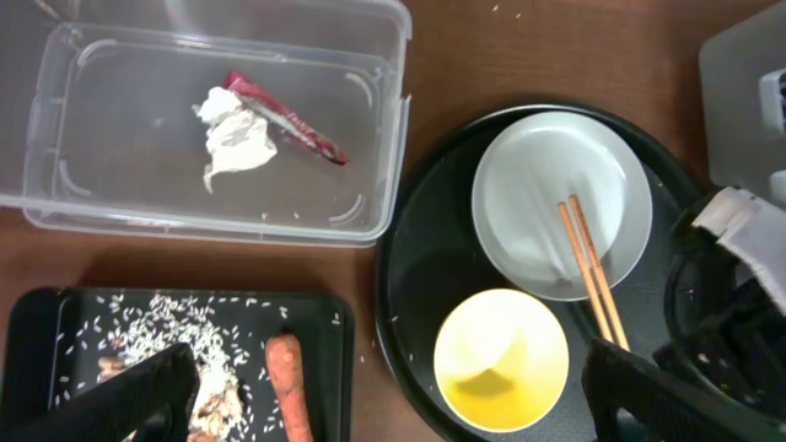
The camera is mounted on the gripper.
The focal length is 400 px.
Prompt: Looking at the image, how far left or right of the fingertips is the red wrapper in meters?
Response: Left: 0.118 m.

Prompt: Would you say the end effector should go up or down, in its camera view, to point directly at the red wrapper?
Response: Up.

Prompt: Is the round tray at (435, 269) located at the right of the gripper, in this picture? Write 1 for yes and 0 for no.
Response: 1

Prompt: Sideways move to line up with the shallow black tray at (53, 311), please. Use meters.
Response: Left: 0.292 m.

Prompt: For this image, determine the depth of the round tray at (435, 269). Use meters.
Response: 0.390 m.

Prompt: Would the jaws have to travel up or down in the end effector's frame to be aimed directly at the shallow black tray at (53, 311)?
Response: Down.

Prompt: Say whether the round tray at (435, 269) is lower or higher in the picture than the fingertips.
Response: Higher.

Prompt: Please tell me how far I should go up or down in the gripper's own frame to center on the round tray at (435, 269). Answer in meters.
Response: Down: 0.141 m.

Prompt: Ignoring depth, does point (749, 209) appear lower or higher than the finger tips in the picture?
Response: Higher.

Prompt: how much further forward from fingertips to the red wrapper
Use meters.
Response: 0.292 m.

